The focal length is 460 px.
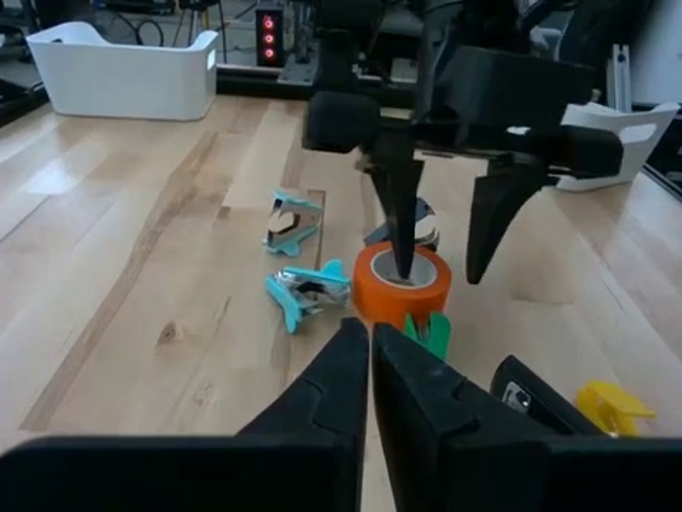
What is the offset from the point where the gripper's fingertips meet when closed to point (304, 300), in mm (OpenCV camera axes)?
(-27, 4, 140)

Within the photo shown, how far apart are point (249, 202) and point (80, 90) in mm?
264

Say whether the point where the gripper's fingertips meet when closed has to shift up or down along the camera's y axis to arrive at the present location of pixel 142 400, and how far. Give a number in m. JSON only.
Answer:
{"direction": "down", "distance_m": 0.041}

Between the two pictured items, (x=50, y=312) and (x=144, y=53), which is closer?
(x=50, y=312)

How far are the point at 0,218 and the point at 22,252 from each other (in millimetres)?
50

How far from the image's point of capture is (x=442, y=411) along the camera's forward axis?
0.063m

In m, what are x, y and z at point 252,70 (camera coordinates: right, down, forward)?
(-0.122, -0.255, 0.629)

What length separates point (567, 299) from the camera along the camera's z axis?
0.922 feet

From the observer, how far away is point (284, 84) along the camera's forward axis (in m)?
0.605

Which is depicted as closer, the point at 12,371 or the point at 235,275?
the point at 12,371

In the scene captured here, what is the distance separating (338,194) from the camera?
37.5cm

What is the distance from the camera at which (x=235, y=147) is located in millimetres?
438

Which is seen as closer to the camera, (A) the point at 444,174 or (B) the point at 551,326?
(B) the point at 551,326

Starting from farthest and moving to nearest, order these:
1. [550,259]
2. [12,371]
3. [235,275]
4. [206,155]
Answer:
[206,155], [550,259], [235,275], [12,371]

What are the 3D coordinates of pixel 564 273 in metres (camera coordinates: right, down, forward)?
(0.147, 0.012, 0.306)

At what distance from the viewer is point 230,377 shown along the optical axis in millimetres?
205

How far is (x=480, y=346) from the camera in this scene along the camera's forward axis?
239mm

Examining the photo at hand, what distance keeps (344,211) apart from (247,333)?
5.84 inches

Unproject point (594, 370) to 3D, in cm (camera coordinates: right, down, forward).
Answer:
(12.7, 5.7, 23.2)

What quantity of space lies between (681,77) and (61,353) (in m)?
3.192

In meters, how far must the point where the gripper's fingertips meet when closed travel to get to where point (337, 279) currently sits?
0.143

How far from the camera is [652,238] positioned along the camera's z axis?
36.0 cm

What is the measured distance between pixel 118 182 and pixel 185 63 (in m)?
0.171

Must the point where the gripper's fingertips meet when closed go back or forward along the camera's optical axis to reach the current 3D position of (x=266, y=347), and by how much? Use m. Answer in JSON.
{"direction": "forward", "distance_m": 0.112}

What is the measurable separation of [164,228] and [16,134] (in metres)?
0.239

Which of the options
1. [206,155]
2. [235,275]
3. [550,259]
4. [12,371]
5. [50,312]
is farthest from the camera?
[206,155]

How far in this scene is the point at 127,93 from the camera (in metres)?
0.466
